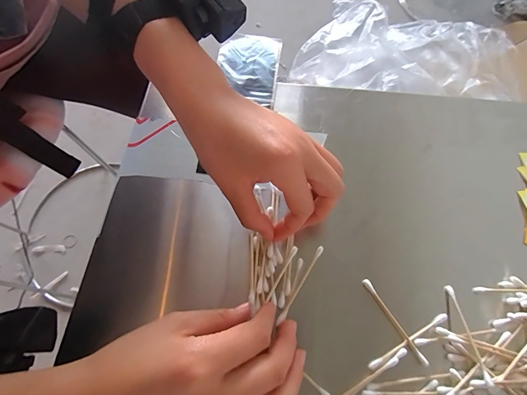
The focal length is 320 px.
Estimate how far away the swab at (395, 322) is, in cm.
24.9
